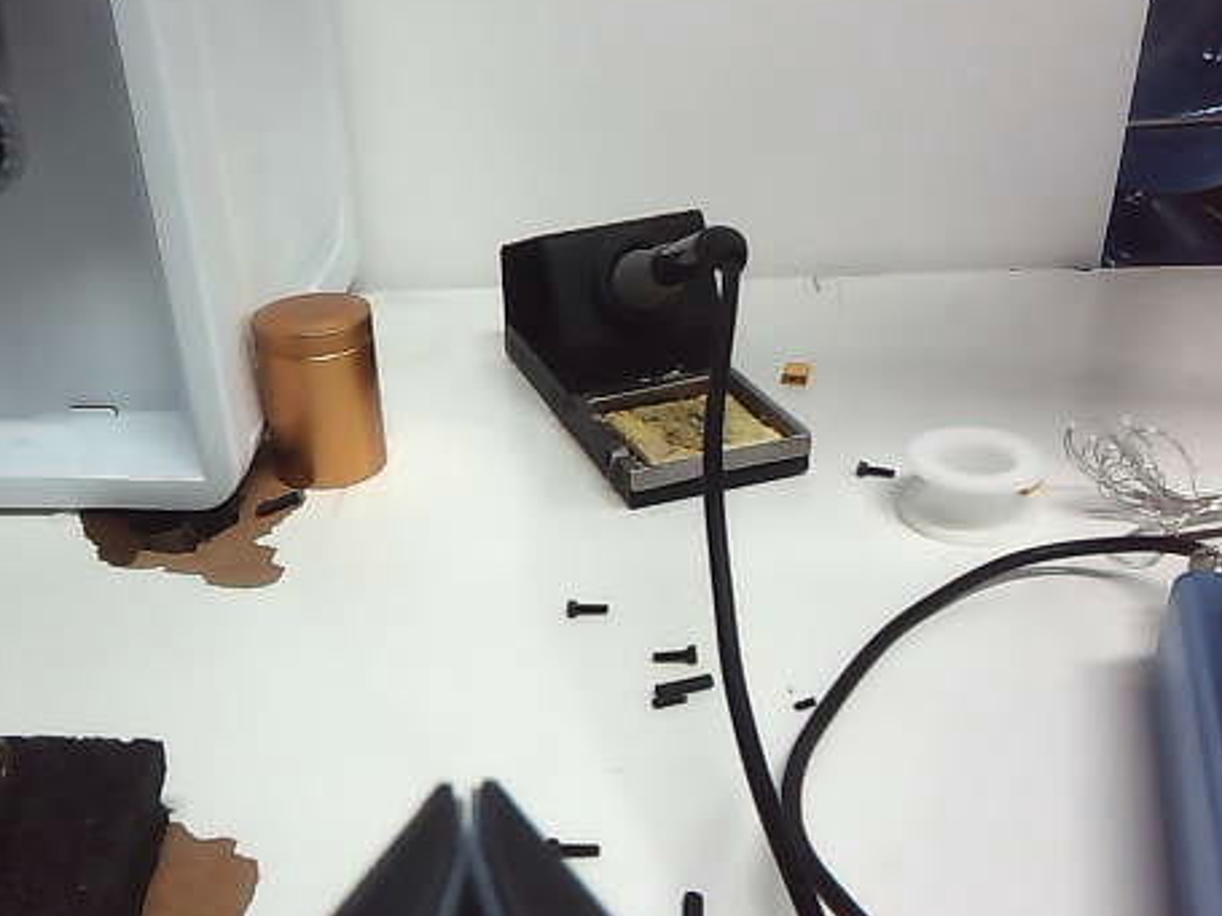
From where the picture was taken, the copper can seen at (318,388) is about 18.0 in away.
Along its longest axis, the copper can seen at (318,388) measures 2.9 in.
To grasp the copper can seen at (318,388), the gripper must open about 1.7 in.
